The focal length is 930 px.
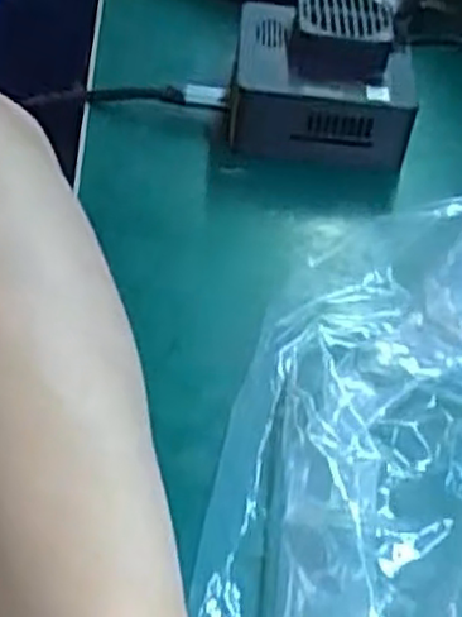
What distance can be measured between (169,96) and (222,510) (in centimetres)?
20.4

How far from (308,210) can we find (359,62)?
6.7 centimetres

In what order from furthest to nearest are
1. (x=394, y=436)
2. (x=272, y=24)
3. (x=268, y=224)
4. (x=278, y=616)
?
(x=272, y=24)
(x=268, y=224)
(x=394, y=436)
(x=278, y=616)

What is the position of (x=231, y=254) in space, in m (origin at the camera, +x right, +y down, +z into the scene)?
(0.000, -0.020, 0.361)

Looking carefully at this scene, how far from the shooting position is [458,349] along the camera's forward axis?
1.045 feet

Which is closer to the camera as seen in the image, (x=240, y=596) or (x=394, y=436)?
(x=240, y=596)

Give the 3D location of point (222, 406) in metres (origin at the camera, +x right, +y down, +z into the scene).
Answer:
(-0.003, 0.032, 0.304)

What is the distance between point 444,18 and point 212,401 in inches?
11.59

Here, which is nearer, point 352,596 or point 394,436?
point 352,596

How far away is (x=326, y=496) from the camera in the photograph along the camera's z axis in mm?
287

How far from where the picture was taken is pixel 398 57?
420 millimetres

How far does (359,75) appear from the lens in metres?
0.40

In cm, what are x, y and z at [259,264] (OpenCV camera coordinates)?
(1.1, -1.6, 35.6)

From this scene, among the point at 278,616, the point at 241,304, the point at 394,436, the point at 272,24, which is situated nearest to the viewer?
the point at 278,616

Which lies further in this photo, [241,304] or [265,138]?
[265,138]

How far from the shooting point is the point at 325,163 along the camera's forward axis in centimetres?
41.0

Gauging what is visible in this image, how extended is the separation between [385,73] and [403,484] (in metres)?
0.19

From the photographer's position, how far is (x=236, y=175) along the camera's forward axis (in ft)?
1.33

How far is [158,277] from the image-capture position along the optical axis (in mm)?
345

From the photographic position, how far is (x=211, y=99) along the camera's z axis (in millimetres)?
420

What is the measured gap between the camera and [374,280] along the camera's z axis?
0.34 m

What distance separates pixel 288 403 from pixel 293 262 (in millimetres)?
71

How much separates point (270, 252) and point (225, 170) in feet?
0.19
